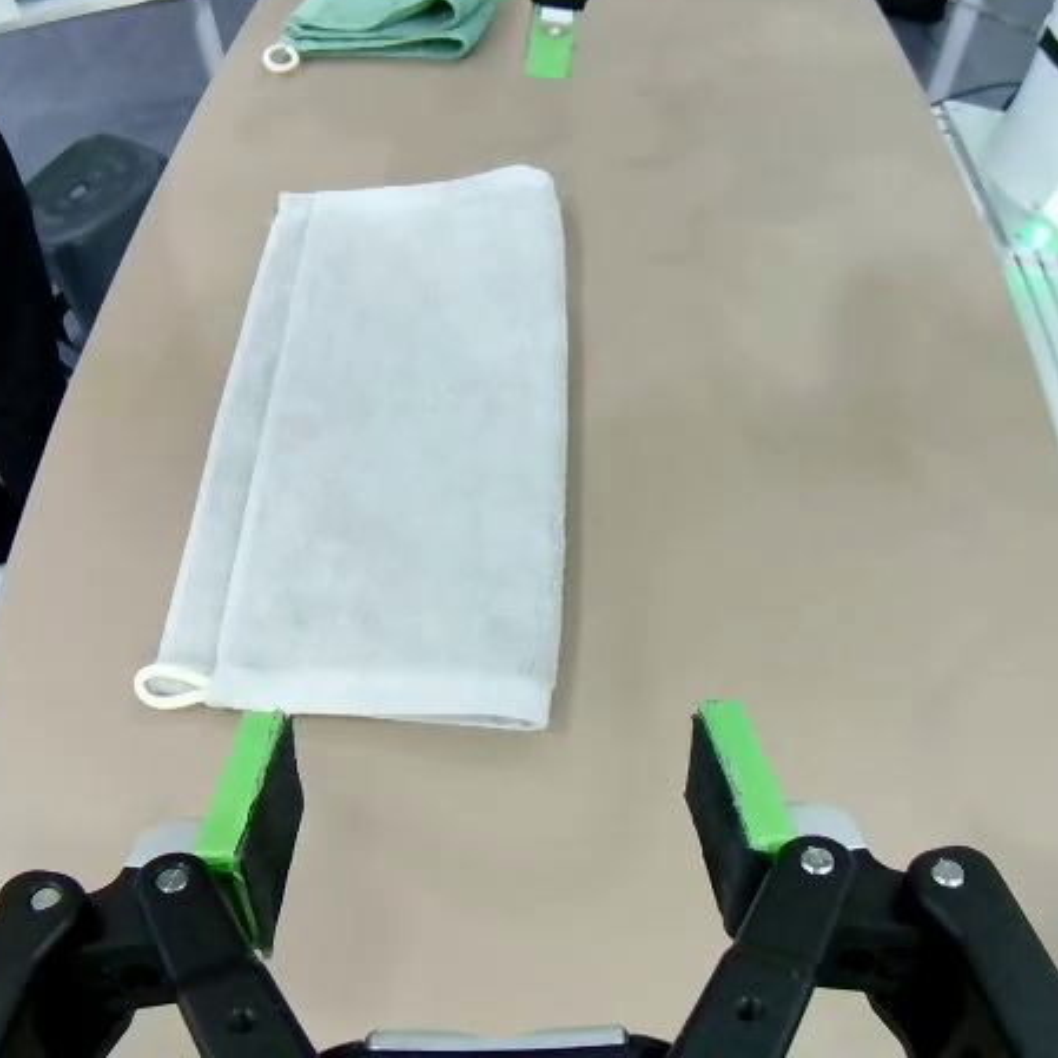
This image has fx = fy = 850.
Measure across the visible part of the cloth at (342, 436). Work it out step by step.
True size ≈ 18.8 cm
Edge pixels: (214, 429), (565, 450)
Size in pixels = sqrt((565 - 214)^2 + (450 - 429)^2) = 352 px
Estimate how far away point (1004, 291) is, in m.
0.49
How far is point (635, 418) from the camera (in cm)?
44.2
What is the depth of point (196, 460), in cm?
43.9
